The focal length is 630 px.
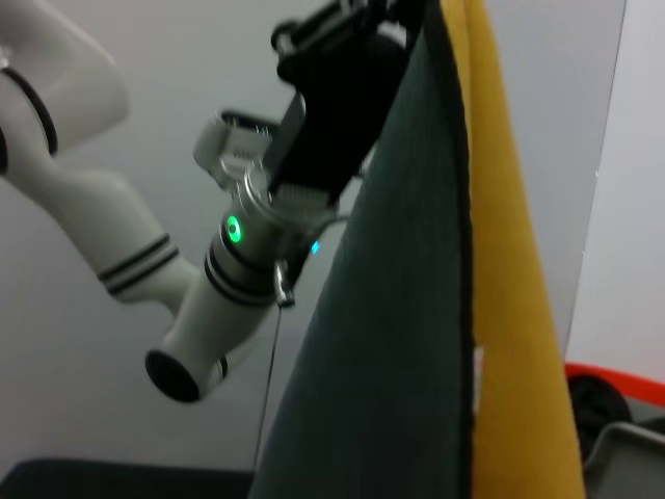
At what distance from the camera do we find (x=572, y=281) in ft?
2.770

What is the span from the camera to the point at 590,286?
2.706ft

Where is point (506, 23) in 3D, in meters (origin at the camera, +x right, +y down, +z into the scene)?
(0.211, -0.288, 0.803)

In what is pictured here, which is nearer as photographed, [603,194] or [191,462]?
[191,462]

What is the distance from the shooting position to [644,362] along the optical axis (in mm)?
717

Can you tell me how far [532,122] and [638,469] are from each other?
55.6 cm

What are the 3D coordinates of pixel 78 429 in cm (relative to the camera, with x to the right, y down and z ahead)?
(-28.3, 19.4, 69.0)

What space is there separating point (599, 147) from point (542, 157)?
0.084 metres

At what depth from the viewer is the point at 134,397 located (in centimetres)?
70.5

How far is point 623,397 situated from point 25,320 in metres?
0.638

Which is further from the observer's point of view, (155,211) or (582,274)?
(582,274)

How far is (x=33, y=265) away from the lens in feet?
2.216

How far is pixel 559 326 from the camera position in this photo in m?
0.847

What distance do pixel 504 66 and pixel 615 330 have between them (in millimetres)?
355

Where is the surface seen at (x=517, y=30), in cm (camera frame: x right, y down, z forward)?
(22.7, -28.1, 80.8)

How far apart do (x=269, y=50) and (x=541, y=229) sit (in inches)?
16.31

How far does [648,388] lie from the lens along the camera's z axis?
25.97 inches

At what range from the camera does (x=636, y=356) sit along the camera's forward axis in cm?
73.1

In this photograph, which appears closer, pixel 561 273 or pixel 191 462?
pixel 191 462

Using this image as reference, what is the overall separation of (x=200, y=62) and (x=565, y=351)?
1.948 ft

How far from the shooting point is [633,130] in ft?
2.625
